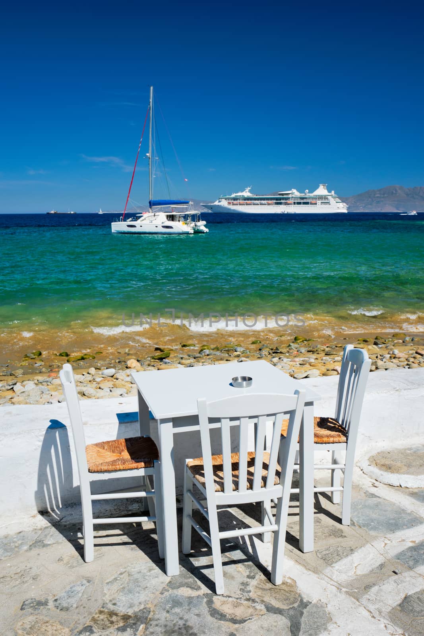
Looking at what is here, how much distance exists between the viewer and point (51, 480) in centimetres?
273

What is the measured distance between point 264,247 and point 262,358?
20.3m

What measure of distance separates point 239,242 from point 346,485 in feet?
94.2

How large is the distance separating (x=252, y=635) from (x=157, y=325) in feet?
27.0

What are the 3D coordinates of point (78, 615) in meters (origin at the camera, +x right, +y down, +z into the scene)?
(-0.53, 1.18, 1.95)

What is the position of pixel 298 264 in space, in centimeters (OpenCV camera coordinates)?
(350, -218, 1988)

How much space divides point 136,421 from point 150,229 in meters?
34.1

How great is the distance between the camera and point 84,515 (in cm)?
229

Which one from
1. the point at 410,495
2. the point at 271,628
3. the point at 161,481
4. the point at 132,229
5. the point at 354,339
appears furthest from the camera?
the point at 132,229

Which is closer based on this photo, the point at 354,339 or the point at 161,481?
the point at 161,481

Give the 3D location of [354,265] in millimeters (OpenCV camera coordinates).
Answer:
(5527, -2030, 19094)

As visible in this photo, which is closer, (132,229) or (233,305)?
(233,305)

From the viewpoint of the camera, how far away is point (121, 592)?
82.1 inches

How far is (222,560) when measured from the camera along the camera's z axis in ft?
7.68

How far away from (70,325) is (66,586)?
8.14 m

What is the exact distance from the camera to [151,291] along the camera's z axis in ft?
46.0

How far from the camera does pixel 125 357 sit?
24.7ft

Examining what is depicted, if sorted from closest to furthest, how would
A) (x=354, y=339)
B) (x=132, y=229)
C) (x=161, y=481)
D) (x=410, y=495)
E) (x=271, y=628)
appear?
(x=271, y=628) → (x=161, y=481) → (x=410, y=495) → (x=354, y=339) → (x=132, y=229)

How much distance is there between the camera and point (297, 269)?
18.2 meters

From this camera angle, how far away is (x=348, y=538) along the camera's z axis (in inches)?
98.7

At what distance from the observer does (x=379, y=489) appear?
2969 mm

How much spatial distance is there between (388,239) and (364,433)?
33.0 metres

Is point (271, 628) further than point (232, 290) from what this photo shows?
No
